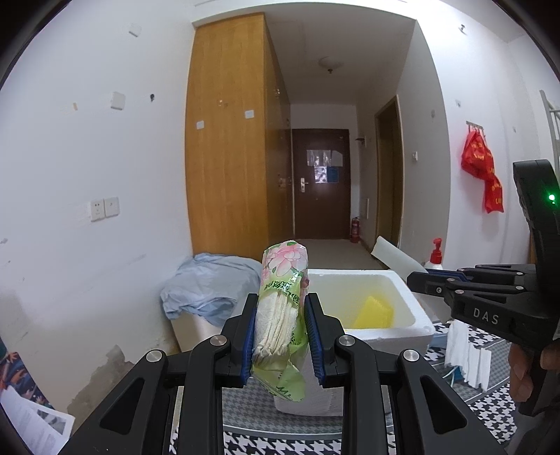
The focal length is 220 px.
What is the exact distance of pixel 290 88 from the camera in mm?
2693

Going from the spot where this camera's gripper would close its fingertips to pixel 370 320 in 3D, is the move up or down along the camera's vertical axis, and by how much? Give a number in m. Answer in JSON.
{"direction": "down", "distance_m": 0.084}

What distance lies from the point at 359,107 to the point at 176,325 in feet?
13.03

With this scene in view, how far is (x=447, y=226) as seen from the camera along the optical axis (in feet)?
3.85

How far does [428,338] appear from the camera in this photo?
167mm

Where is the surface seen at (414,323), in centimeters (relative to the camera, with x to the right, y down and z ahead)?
(14.6, 8.8, 19.3)

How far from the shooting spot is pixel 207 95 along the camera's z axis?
3.941 ft

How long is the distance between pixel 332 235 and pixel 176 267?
3096 mm

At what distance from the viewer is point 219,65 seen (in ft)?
3.69

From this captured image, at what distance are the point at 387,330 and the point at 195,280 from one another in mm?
1214

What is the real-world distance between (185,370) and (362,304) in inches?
12.65

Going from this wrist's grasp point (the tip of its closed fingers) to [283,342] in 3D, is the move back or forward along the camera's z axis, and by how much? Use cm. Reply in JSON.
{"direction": "back", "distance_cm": 4.9}

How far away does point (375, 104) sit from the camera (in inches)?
90.33

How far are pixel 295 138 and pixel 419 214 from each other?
2.71 meters

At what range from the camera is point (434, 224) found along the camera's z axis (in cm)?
134.5

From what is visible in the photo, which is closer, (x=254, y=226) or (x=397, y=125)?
(x=254, y=226)

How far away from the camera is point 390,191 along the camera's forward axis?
2540mm

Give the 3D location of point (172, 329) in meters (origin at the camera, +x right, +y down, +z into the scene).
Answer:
(-0.712, 0.558, 1.196)

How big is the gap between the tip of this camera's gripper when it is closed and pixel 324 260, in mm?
2825

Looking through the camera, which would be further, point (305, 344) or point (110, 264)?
point (110, 264)

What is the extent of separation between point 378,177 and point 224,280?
7.769 feet

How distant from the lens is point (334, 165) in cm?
358.8

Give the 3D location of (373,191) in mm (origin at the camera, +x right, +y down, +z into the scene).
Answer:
(1315, -745, 2829)

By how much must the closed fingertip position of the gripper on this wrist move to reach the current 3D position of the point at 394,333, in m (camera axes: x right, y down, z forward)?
(0.111, 0.054, 0.047)

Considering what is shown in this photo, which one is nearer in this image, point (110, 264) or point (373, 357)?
point (373, 357)

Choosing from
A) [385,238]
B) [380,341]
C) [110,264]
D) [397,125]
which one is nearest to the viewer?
[380,341]

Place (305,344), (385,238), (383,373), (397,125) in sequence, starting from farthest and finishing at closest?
(385,238) → (397,125) → (305,344) → (383,373)
